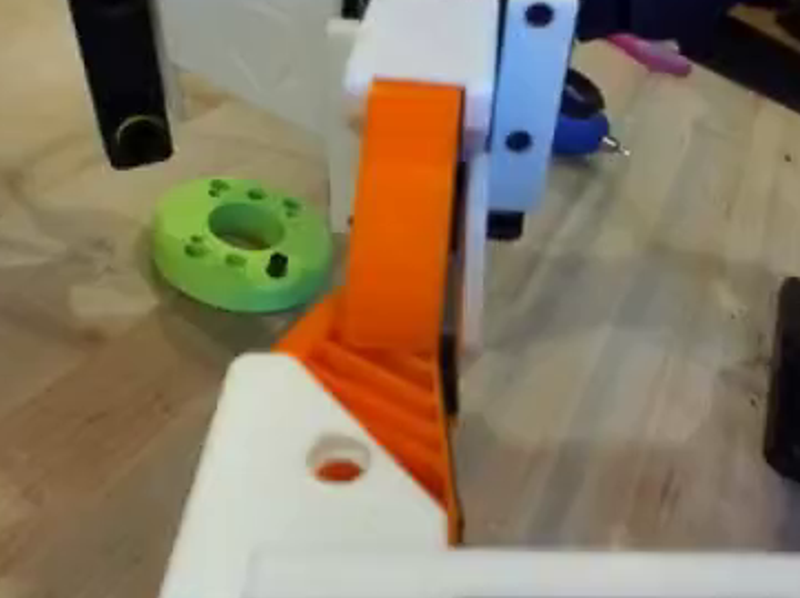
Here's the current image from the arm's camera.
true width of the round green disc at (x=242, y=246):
9 cm.
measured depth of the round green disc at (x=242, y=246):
42 cm.
